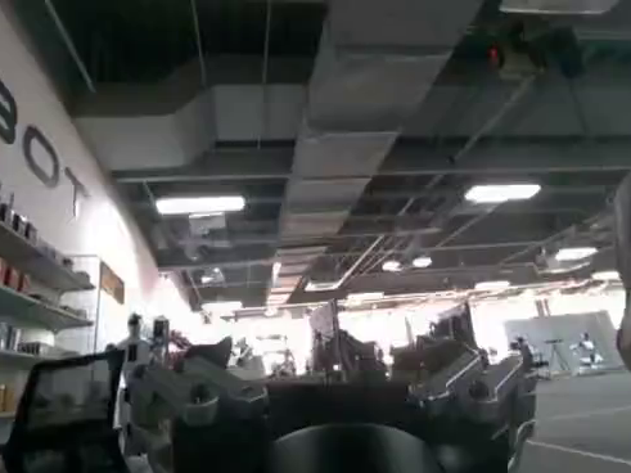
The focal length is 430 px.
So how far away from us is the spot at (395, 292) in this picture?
2.26 m
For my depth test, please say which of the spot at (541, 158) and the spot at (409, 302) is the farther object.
the spot at (409, 302)
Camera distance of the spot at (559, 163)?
1.62 m
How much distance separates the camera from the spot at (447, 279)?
2.29 m
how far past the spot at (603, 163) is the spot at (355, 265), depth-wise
0.64 m
